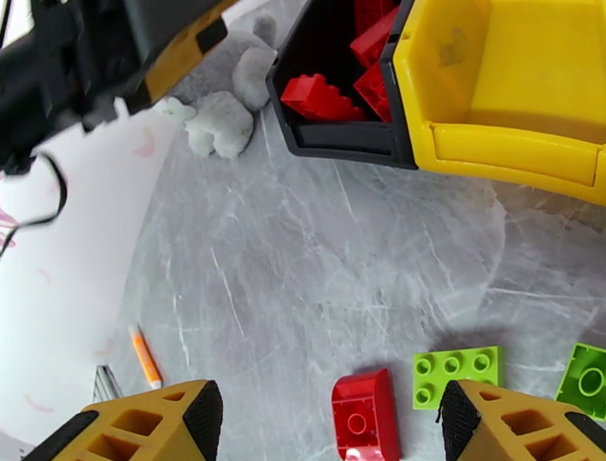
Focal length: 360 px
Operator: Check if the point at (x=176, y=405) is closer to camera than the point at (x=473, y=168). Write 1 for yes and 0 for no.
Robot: 1
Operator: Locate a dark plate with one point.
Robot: No dark plate visible
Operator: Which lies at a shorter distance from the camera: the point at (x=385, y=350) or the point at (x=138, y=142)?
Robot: The point at (x=385, y=350)
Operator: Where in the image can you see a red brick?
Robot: (x=365, y=416)
